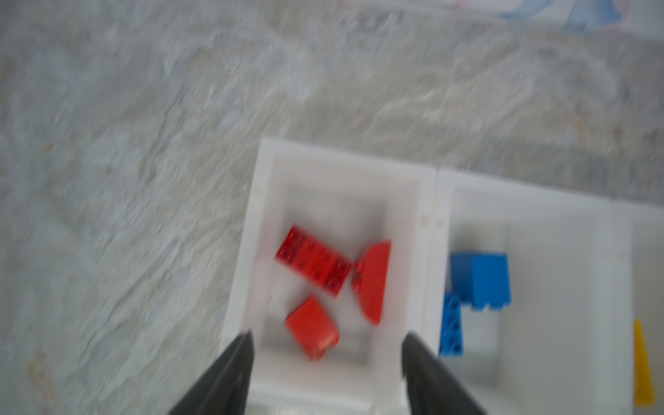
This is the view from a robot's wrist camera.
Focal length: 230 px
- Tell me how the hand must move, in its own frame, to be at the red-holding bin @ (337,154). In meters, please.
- Right: 0.009 m, then up: 0.051 m, then forward: 0.093 m
